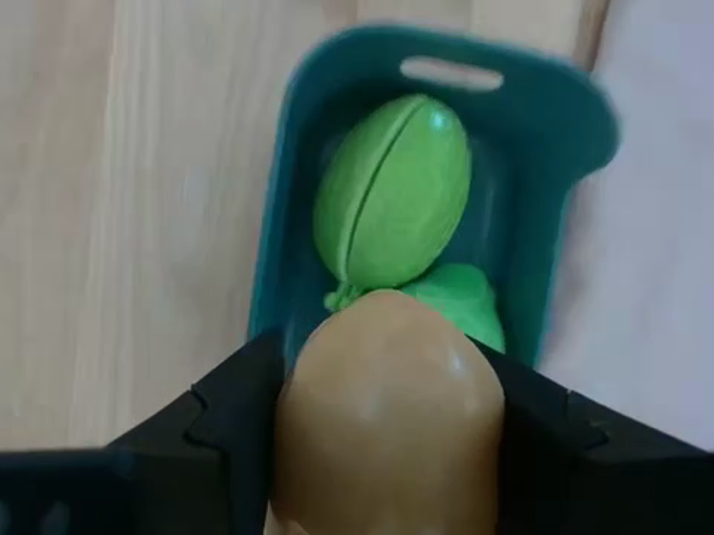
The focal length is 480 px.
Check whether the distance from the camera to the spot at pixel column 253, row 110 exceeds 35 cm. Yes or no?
No.
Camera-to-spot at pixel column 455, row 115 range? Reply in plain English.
Roughly 17.2 cm.
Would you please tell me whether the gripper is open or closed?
The gripper is partly open, with its fingers on either side of a rounded orange-tan object.
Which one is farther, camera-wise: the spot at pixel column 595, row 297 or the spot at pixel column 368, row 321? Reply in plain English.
The spot at pixel column 595, row 297 is the more distant one.
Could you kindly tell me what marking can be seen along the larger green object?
It has a dark, curved groove running along its length.
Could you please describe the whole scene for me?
A teal container with a slot near its top edge sits on a pale wooden surface, with two bright green objects inside it. In the foreground, a rounded orange-tan object is between two black gripper fingers. A pale, whitish surface is visible on the right.
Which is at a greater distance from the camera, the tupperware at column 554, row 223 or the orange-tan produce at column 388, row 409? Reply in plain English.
The tupperware is more distant.
